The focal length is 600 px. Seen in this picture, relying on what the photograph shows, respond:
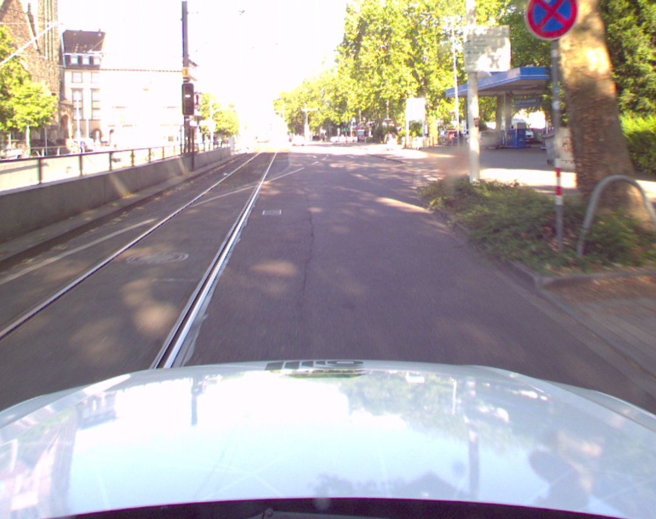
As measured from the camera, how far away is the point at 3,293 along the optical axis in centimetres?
631

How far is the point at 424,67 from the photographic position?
64.7m

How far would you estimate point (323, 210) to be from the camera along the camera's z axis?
41.5 feet

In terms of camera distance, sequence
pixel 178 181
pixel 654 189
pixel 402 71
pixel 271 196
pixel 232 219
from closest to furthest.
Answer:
pixel 232 219 < pixel 654 189 < pixel 271 196 < pixel 178 181 < pixel 402 71

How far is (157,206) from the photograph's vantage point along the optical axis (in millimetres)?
13910

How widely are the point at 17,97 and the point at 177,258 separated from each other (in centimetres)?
4700

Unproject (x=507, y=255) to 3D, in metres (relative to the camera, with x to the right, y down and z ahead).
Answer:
(2.02, -0.08, 7.11)

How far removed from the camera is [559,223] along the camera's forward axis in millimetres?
7028

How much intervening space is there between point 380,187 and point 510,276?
38.8ft

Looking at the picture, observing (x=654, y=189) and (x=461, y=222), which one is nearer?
(x=461, y=222)

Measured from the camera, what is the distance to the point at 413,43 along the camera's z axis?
64.7 meters

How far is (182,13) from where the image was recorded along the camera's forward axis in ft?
75.4

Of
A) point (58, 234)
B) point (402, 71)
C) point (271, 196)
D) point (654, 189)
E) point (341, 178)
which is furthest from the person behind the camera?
point (402, 71)

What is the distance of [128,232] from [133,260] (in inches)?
98.9

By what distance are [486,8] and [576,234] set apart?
62749 millimetres

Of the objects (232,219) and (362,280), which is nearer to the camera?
(362,280)

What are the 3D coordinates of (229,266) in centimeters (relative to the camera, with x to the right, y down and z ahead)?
(-121, 6, 738)

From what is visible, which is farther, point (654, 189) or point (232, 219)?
point (654, 189)

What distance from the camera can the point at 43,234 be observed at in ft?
30.0

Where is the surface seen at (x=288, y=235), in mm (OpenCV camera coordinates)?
(-657, -409, 9600)

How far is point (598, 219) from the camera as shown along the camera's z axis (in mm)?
7125

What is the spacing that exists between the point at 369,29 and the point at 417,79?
1479 centimetres

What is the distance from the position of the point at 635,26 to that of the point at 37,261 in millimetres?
15995
